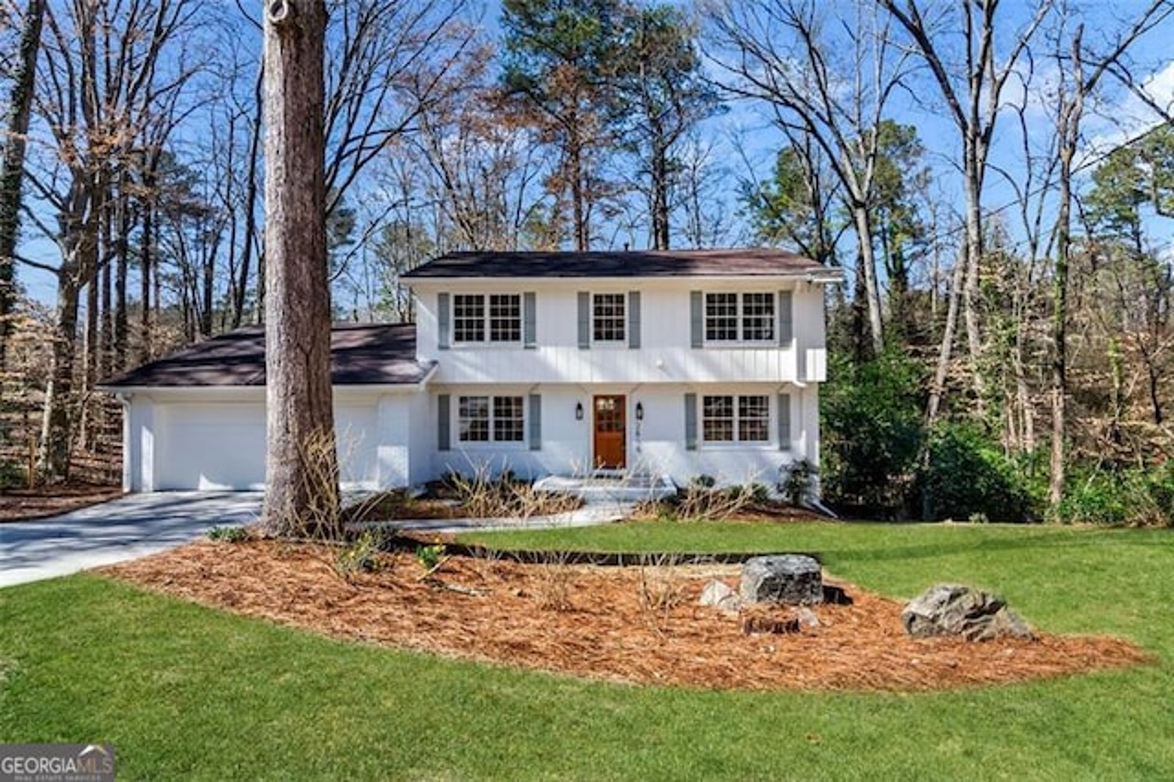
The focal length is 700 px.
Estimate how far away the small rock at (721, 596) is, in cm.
641.2
